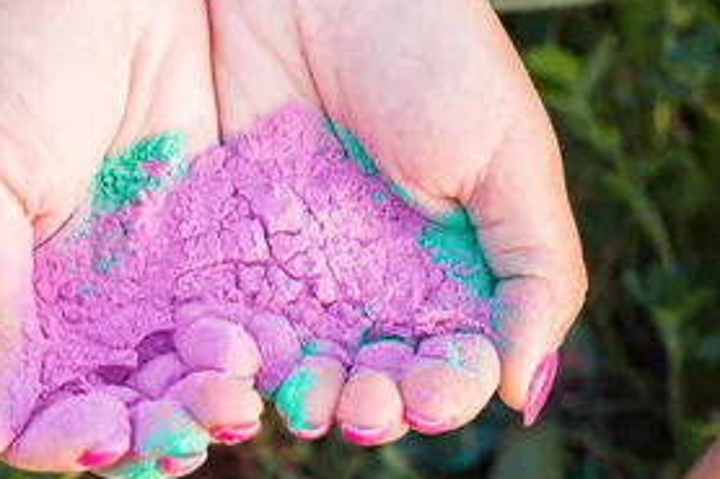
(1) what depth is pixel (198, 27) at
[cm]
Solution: It's about 58.8 centimeters away.
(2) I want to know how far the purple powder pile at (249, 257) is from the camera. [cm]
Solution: About 56.1 centimeters.
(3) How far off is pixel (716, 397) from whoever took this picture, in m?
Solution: It's about 0.711 meters away.
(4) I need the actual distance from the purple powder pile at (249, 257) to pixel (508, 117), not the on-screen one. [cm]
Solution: Around 7.0 centimeters.
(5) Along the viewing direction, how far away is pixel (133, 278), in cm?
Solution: I'd say 56.1 centimeters.
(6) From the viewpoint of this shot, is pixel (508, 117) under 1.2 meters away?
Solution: Yes.
